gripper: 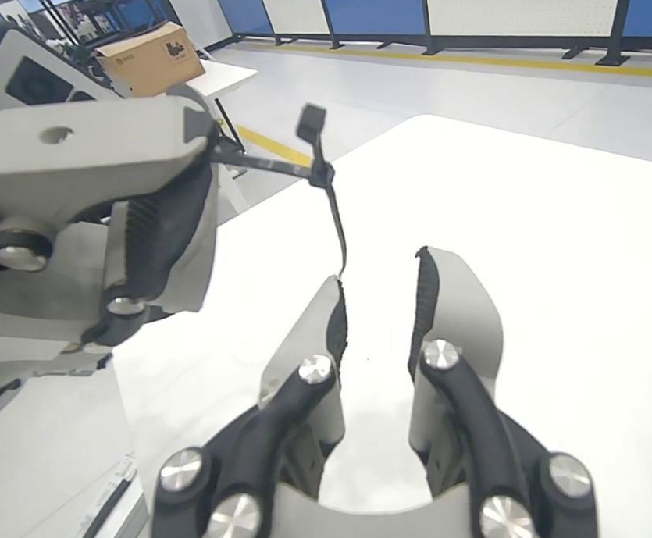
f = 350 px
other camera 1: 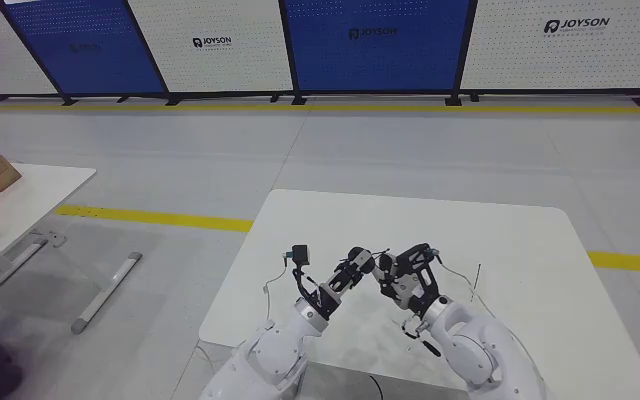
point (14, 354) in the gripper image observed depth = 131 mm.
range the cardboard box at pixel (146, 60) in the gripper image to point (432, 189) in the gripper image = 1551 mm.
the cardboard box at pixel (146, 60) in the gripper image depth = 1559 mm.
